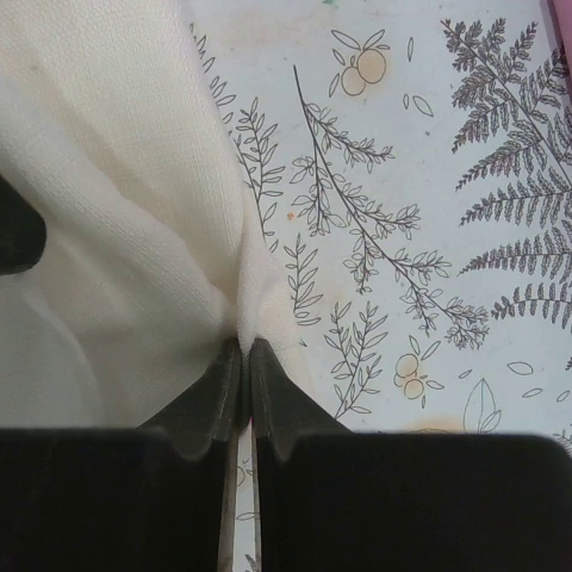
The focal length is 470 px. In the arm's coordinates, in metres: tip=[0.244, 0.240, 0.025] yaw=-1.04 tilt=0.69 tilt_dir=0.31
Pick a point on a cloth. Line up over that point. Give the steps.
Cloth: pixel (81, 98)
Spot straight below the gripper: (240, 339)
Offset right in the picture ≈ -0.046 m
Offset up in the picture ≈ 0.074 m
Picture right, in the arm's axes = (cos(yaw), sin(yaw)) = (cos(-1.04), sin(-1.04)) = (0.506, -0.862)
Picture up, in the arm's axes = (-sin(yaw), cos(yaw)) = (0.862, 0.506)
Move = offset right * picture right + offset up * picture up = -0.046 * (0.506, -0.862) + 0.074 * (0.862, 0.506) = (0.041, 0.077) m
Goal = tip + move = (0.244, 0.240) + (0.041, 0.077) = (0.285, 0.317) m
Distance to move = sqrt(0.041^2 + 0.077^2) = 0.087 m
Lined up already (within 0.02 m)? 0.087 >= 0.02, so no
